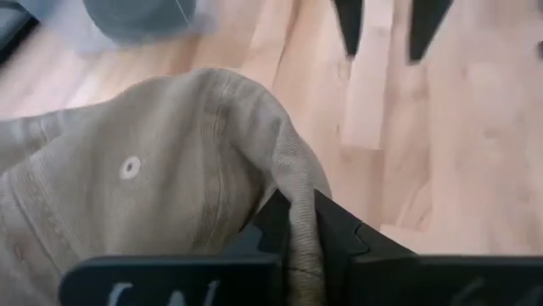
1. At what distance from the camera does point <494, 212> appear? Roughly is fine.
Roughly 0.25 m.
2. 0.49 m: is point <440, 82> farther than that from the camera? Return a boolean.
False
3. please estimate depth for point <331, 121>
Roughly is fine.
Roughly 0.31 m.
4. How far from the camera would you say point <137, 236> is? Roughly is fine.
Roughly 0.14 m.
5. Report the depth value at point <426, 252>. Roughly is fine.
Roughly 0.24 m.
